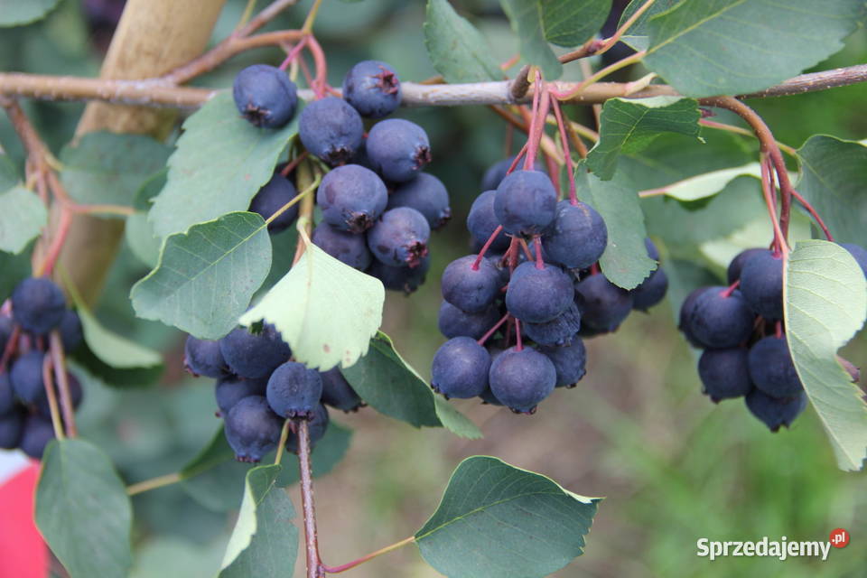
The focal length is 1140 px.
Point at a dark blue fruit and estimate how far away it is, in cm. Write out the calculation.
Position in the image: (254, 351)
Opposite edges: (220, 352), (290, 350)
Size in the image = √((290 − 220)² + (352 − 350)²) = 70 px
Real size ≈ 1.3 cm
Depth = focal length × real size ÷ size in the image = 1140 × 1.3 ÷ 70 = 21.2 cm
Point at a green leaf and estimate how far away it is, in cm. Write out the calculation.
Position in the image: (216, 167)
Opposite edges: (154, 230), (295, 116)
Size in the image = √((295 − 154)² + (230 − 116)²) = 181 px
Real size ≈ 3.8 cm
Depth = focal length × real size ÷ size in the image = 1140 × 3.8 ÷ 181 = 23.9 cm
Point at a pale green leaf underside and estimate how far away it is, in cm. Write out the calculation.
Position in the image: (323, 311)
Opposite edges: (262, 298), (381, 321)
Size in the image = √((381 − 262)² + (321 − 298)²) = 121 px
Real size ≈ 2.2 cm
Depth = focal length × real size ÷ size in the image = 1140 × 2.2 ÷ 121 = 20.7 cm
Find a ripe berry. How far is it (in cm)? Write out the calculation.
Position in the image: (719, 319)
Opposite edges: (684, 320), (753, 318)
Size in the image = √((753 − 684)² + (320 − 318)²) = 69 px
Real size ≈ 1.5 cm
Depth = focal length × real size ÷ size in the image = 1140 × 1.5 ÷ 69 = 24.8 cm
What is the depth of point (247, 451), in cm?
22.7
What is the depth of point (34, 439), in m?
0.293
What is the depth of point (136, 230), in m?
0.286
